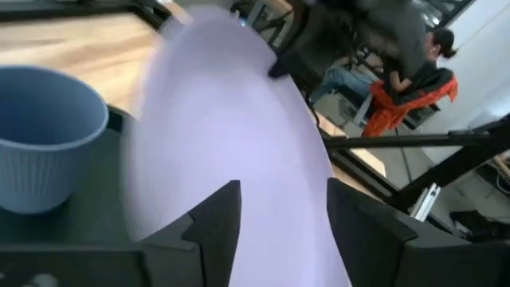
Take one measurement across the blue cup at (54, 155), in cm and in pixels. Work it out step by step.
Actual span ≈ 11.7 cm
Edges: (54, 71), (54, 207)
Span in the image = 207 − 71 = 136 px
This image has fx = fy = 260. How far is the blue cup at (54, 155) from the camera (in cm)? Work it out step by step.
Distance from the camera = focal length × actual span / span in the image = 260 × 11.7 / 136 = 22.4 cm
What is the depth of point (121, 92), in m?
0.379
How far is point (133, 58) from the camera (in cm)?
44.7
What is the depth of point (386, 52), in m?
0.208
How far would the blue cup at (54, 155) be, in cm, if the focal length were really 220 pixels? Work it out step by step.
Distance from the camera = focal length × actual span / span in the image = 220 × 11.7 / 136 = 18.9 cm
